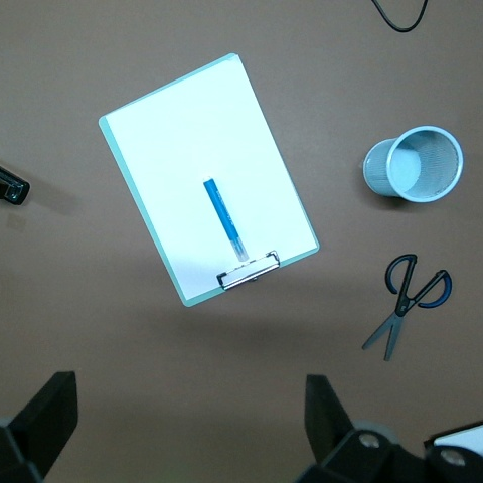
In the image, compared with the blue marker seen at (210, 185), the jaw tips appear lower.
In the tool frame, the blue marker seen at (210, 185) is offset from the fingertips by 0.0 cm right, 9.6 cm up and 41.1 cm forward.
